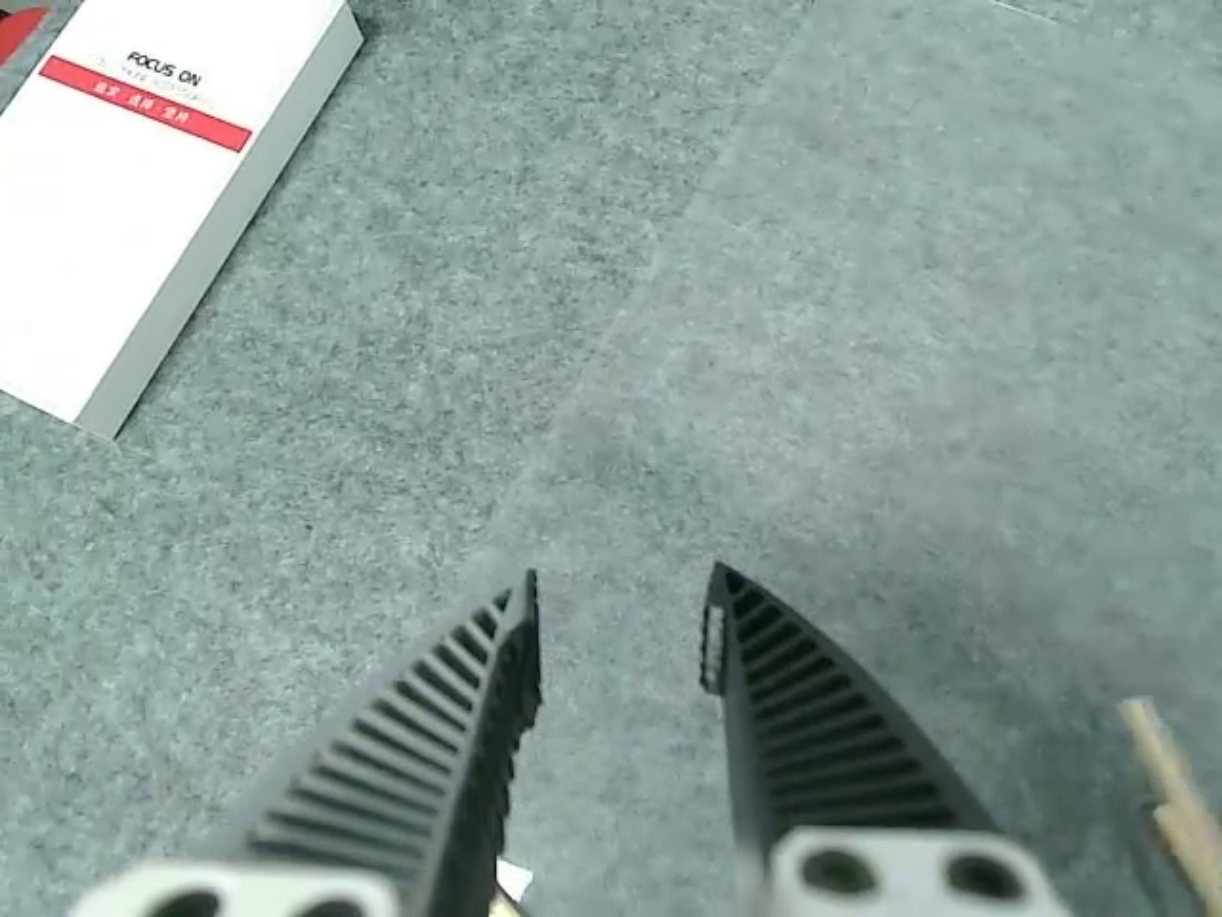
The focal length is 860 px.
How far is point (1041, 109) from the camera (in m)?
0.307
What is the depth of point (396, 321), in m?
0.304
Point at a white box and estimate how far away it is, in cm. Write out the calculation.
Pixel: (144, 172)
Opposite edges: (14, 95), (240, 238)
Span in the image = √((240 − 14)² + (238 − 95)²) = 267 px
Real span ≈ 10.1 cm
Distance from the camera = focal length × real span / span in the image = 860 × 10.1 / 267 = 32.5 cm
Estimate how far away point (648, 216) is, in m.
0.308
